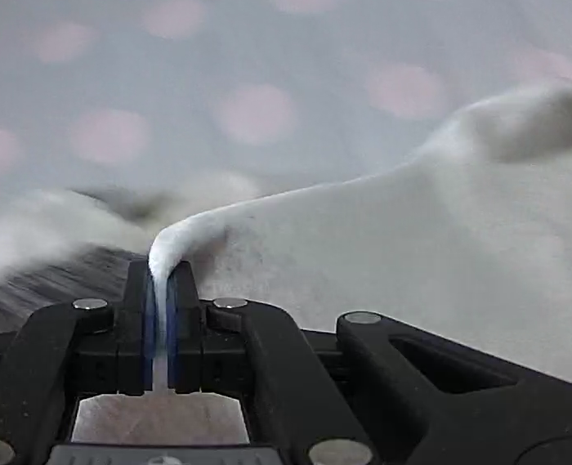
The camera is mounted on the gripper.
Prompt: Estimate the real-world distance between point [433, 132] and point [292, 14]. Use inches.
Response: 8.8

Prompt: What's the distance from my viewpoint to point [292, 14]? Use inches.
Response: 25.5

Prompt: What's the depth of point [433, 132] in this frame? Use inches.
Response: 21.5

Prompt: Work out how far point [364, 49] is from the camera's viewpoint. Use inches.
Response: 24.0

Prompt: At what distance from the camera does point [136, 163] appear? Use inches.
Response: 22.5

